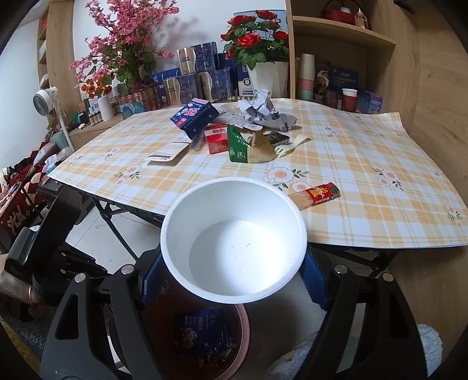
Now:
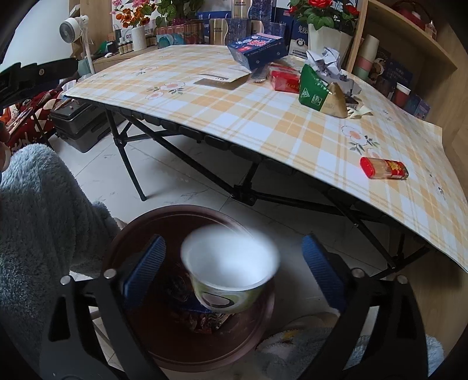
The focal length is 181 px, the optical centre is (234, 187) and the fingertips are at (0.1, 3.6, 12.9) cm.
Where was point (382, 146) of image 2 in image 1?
[313, 172]
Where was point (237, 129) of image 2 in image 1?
[176, 205]
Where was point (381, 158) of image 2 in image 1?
[307, 188]
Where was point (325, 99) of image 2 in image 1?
[247, 152]
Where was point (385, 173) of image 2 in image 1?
[307, 202]
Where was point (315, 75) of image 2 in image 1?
[236, 133]
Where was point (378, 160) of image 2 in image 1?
[301, 193]
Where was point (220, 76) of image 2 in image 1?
[164, 155]
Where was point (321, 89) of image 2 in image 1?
[241, 145]
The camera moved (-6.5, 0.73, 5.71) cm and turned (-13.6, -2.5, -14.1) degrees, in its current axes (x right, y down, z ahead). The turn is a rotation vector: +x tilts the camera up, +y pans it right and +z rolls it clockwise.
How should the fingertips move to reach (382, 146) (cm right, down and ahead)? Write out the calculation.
Same point in image 1: (313, 172)
Lens distortion: too large to triangulate
Estimated depth ~ 17.9 cm
Right of the camera ~ 20.2 cm
Down from the camera ~ -5.6 cm
From the fingertips = (right, down, depth) - fingertips = (20.2, -5.6, 17.9) - (0.1, 3.6, 12.9) = (20.1, -9.2, 5.0) cm
Between the fingers? no
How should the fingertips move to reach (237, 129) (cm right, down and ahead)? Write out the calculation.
Same point in image 1: (176, 205)
Lens distortion: too large to triangulate
Estimated depth ~ 16.2 cm
Right of the camera = (x - centre x) * depth / focal length = (237 - 234) * 16.2 / 181 = 0.3 cm
Down from the camera = (y - centre y) * depth / focal length = (129 - 187) * 16.2 / 181 = -5.2 cm
From the fingertips = (right, down, depth) - fingertips = (0.3, -5.2, 16.2) - (0.1, 3.6, 12.9) = (0.2, -8.8, 3.3) cm
Between the fingers? no
